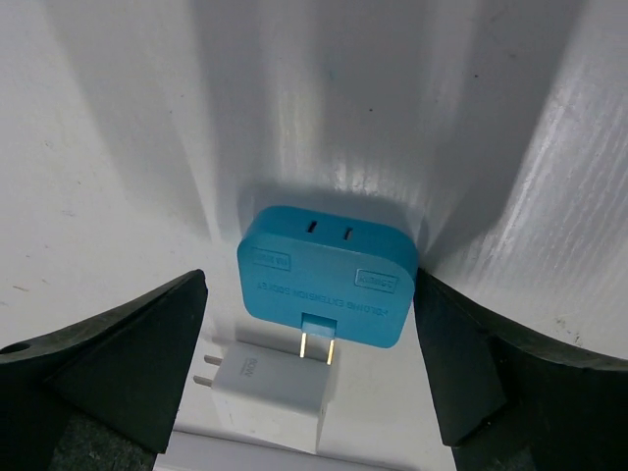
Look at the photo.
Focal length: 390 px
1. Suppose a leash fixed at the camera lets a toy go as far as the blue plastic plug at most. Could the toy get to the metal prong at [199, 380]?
No
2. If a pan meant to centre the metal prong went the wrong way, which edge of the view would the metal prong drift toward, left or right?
Left
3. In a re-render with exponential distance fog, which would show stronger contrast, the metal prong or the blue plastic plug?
The blue plastic plug
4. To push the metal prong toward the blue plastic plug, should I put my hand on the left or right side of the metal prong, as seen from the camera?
Left
